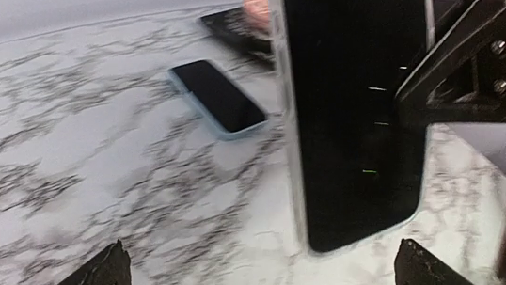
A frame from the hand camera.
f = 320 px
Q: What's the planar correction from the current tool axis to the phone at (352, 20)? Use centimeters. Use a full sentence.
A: In the gripper frame, pointing the fingers straight at the phone at (352, 20) calls for a shift of 3.6 cm to the right and 6.6 cm up.
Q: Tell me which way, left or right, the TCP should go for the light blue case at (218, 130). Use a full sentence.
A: For alignment with the light blue case at (218, 130), the direction of travel is left.
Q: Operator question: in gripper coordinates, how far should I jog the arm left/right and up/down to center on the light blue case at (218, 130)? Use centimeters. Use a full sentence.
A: The in-plane displacement from the gripper axis to the light blue case at (218, 130) amounts to 5.0 cm to the left and 10.2 cm down.
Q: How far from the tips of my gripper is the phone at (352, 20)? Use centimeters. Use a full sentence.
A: Measured at the fingertips, my distance to the phone at (352, 20) is 9.6 cm.
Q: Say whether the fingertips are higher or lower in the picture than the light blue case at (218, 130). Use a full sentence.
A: The fingertips are lower in the picture.
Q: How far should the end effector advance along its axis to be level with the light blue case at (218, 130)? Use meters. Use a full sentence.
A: Along the tool axis, the light blue case at (218, 130) sits beyond the tool tip by 0.263 m.
